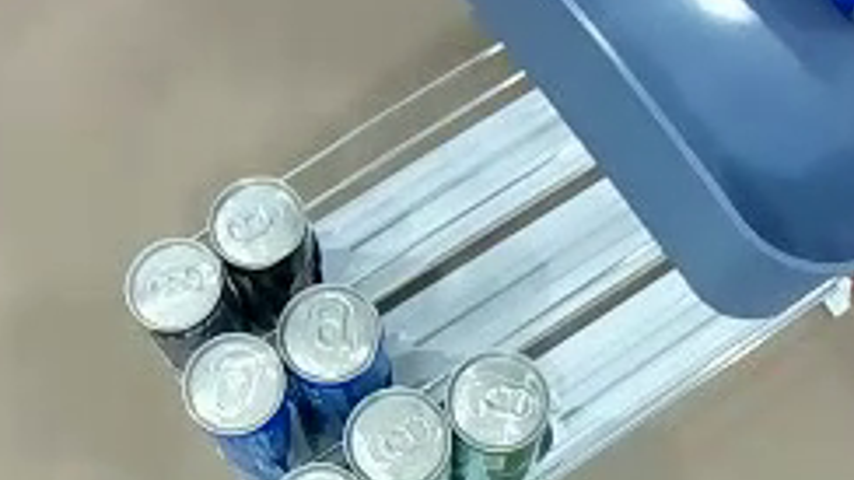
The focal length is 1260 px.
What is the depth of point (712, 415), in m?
0.75
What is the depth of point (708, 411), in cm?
75.2
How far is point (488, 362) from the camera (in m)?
0.62
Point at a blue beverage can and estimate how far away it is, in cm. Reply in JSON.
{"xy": [330, 327], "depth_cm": 62.1}
